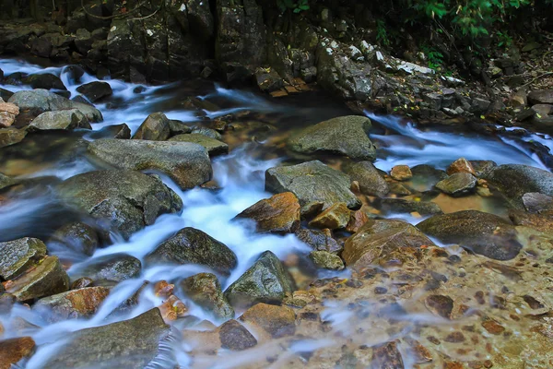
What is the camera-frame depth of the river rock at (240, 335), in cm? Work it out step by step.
Edges: (219, 339), (256, 339)
Actual size parallel to the image plane: about 26.5 cm
Size in pixels = 256 - 219 = 37 px
Focal length: about 440 px
Depth = focal length * actual size / size in pixels = 440 * 26.5 / 37 = 315.1 cm
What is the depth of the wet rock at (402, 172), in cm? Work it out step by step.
Edges: (389, 173), (412, 173)
Actual size parallel to the image plane: about 33.3 cm
Size in pixels = 412 - 389 = 23 px
Depth = focal length * actual size / size in pixels = 440 * 33.3 / 23 = 637.0 cm
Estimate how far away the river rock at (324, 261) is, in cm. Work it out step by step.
Edges: (309, 256), (344, 263)
Actual size parallel to the image plane: about 34.3 cm
Size in pixels = sqrt((344 - 309)^2 + (263 - 256)^2) = 36 px
Depth = focal length * actual size / size in pixels = 440 * 34.3 / 36 = 419.2 cm
